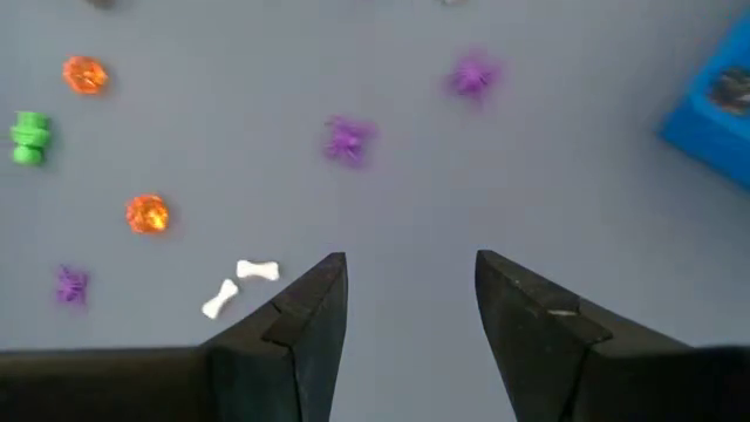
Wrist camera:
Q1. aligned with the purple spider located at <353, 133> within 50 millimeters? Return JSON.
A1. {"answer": true}

